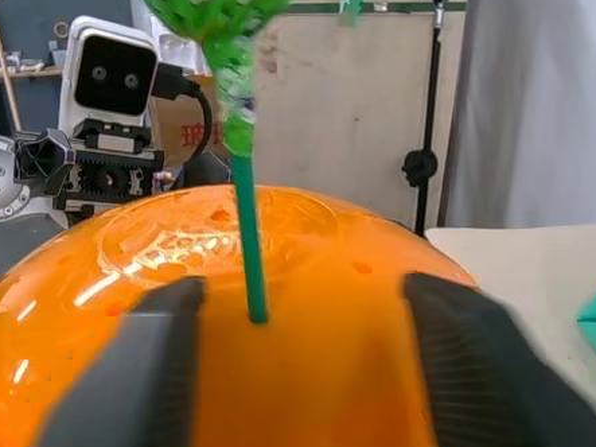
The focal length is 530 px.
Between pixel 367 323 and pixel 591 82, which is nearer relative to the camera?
pixel 367 323

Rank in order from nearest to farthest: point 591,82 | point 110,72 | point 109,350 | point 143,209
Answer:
point 109,350 → point 143,209 → point 110,72 → point 591,82

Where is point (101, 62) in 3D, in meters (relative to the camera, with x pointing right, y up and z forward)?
(-0.118, 0.097, 0.318)

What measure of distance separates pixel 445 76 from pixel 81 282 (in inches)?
36.76

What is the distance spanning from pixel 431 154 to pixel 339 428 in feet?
3.035

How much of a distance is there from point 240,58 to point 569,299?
20.61 inches

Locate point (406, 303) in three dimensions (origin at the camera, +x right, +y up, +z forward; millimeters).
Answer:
(21, -15, 101)

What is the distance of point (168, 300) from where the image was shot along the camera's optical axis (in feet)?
0.275

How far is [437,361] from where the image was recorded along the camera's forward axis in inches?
3.26

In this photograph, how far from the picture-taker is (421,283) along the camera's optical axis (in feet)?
0.323

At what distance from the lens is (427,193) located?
40.48 inches

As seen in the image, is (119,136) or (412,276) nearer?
(412,276)

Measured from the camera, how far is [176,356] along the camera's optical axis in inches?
2.85

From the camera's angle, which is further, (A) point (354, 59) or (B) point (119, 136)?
(A) point (354, 59)

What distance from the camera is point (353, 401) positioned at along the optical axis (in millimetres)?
100

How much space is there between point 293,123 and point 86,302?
909mm

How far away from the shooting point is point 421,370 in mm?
92

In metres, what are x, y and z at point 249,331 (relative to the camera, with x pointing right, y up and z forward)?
(-0.010, -0.022, 0.104)

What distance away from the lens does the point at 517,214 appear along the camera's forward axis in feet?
3.707

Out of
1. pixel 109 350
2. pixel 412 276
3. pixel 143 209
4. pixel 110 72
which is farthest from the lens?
pixel 110 72

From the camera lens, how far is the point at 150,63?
1.107 feet

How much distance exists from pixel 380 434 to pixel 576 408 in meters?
0.043

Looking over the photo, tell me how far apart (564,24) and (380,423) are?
1039 millimetres
